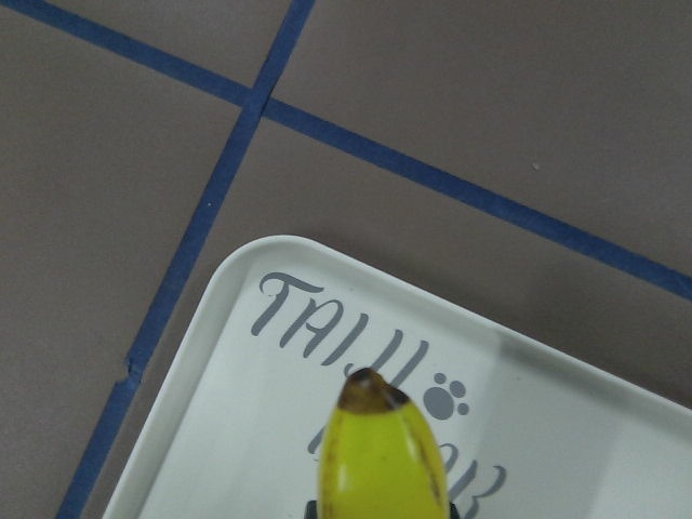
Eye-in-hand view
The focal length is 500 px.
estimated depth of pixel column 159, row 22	9.3 inches.
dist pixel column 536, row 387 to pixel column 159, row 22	9.4 inches.
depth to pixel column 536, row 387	8.5 inches.
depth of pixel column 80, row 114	9.2 inches.
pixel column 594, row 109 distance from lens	8.9 inches.
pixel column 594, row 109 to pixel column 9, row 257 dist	10.8 inches.
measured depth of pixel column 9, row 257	9.0 inches.
